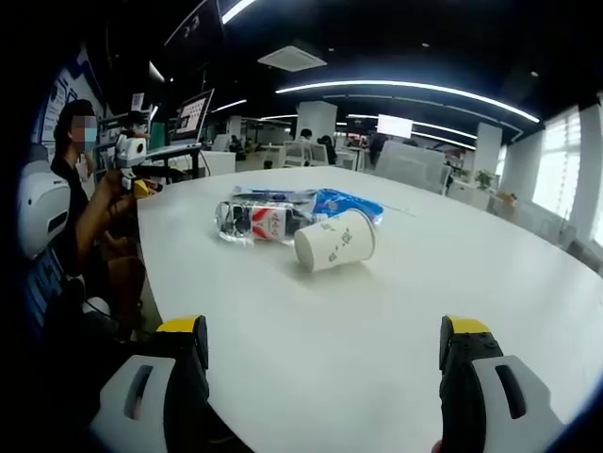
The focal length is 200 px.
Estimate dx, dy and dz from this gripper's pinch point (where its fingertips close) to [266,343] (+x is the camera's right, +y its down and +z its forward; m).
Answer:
(-0.057, 0.040, 0.018)

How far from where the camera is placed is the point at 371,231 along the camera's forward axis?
24.3 cm

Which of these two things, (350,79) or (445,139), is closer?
(350,79)

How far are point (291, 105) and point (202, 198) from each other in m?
5.181

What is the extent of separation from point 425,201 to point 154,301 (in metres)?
0.853

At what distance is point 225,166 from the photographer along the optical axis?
77.77 inches

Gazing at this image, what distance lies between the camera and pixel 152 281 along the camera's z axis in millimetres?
175

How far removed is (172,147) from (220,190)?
0.354 metres

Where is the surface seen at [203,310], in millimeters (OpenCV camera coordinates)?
(-116, 79, 163)

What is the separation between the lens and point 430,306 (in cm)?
20.2

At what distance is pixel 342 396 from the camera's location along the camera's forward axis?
107mm

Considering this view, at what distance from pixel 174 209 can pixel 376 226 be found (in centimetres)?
46.1

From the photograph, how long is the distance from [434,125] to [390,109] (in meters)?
1.250

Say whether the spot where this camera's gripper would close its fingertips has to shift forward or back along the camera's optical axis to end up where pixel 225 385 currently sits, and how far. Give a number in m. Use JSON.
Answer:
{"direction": "back", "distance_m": 0.027}

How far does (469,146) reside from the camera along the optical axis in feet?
13.214

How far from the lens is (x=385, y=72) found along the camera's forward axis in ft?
9.198

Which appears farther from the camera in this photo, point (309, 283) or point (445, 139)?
point (445, 139)

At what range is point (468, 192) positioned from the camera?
2446 millimetres

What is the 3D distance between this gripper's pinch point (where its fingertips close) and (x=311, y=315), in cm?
6.5

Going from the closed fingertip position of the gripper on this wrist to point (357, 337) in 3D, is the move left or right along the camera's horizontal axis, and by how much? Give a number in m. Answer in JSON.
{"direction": "right", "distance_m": 0.023}

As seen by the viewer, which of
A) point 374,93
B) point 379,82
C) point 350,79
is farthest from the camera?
point 374,93

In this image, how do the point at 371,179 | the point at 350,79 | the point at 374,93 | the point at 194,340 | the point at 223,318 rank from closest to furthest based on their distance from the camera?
the point at 194,340 → the point at 223,318 → the point at 371,179 → the point at 350,79 → the point at 374,93

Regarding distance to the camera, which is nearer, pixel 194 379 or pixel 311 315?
pixel 194 379

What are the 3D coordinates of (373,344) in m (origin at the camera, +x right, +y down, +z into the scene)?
(0.048, 0.103, 0.154)

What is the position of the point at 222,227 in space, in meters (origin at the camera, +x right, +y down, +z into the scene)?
(-0.152, -0.004, 0.288)

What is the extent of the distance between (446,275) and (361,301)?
0.162 m

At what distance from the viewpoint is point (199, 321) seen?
0.084 meters
